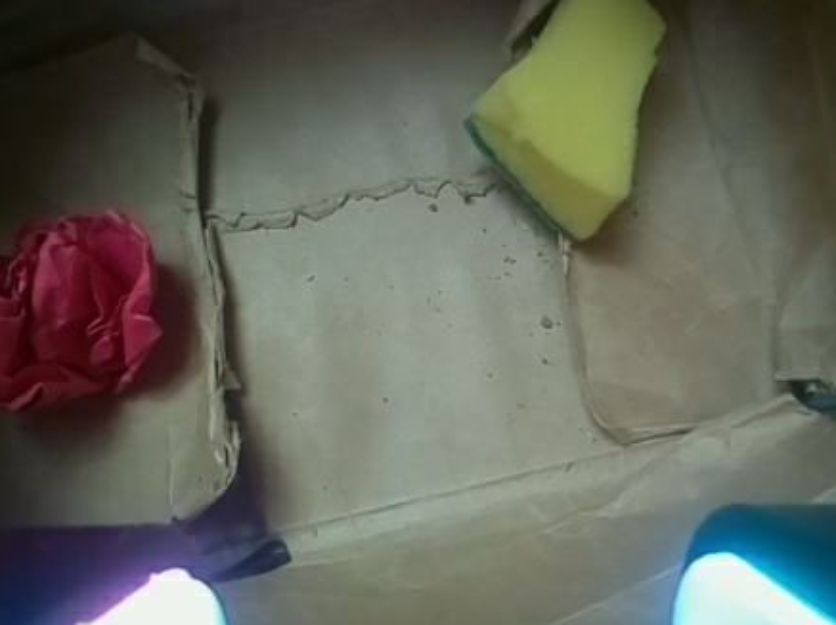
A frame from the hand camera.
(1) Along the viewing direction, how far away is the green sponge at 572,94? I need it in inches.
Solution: About 6.3 inches.
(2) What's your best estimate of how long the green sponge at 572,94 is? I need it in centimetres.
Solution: Around 6.1 centimetres long.
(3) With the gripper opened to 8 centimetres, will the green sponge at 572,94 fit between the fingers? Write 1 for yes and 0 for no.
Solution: 1
